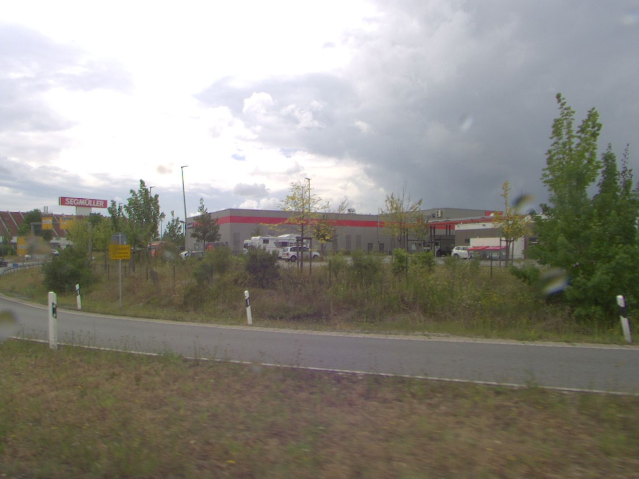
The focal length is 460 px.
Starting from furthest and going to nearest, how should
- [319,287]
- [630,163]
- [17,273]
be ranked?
[17,273]
[630,163]
[319,287]

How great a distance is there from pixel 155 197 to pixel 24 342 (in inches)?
1037

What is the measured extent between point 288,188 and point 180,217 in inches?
1537

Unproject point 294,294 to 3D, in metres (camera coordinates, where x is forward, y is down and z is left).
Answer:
(18.08, 2.10, 1.02)

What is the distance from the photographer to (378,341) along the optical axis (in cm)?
1061

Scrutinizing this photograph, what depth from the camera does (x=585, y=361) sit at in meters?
8.33

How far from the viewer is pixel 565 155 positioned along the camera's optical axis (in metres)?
16.4

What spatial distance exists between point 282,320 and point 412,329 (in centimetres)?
471

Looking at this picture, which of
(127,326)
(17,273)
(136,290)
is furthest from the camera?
(17,273)

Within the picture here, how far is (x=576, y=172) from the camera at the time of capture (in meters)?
15.4

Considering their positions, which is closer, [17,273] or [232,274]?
[232,274]

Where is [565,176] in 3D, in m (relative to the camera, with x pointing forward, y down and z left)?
(16.99, -2.09, -8.49)

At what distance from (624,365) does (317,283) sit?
1156 centimetres

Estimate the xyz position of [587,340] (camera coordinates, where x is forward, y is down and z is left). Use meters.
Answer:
(11.13, 2.25, -6.15)

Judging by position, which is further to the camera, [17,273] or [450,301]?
[17,273]

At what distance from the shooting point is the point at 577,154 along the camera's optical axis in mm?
16891

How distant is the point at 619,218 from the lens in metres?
14.2

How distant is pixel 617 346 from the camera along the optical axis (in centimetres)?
1056

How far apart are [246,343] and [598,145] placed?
14.9m

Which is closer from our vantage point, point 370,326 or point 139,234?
point 370,326

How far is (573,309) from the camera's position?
47.7ft

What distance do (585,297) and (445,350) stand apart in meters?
7.21

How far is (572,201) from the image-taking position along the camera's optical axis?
50.4 ft
